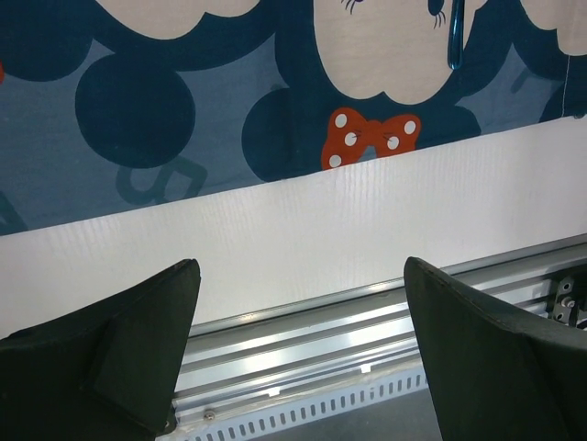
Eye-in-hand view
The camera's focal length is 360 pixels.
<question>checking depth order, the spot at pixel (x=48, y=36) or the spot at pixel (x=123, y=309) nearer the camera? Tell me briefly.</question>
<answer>The spot at pixel (x=123, y=309), by the look of it.</answer>
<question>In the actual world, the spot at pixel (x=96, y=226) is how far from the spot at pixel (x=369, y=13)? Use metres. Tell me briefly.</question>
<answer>Straight line: 0.239m.</answer>
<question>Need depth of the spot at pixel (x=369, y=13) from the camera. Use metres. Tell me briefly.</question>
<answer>It's about 0.236m away.</answer>
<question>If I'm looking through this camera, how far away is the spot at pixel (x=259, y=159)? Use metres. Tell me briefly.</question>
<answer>Depth: 0.259m.</answer>
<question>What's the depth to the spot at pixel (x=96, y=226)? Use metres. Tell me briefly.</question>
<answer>0.254m, roughly.</answer>
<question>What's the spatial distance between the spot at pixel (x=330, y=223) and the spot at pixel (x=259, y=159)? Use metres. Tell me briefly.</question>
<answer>About 0.081m apart.</answer>
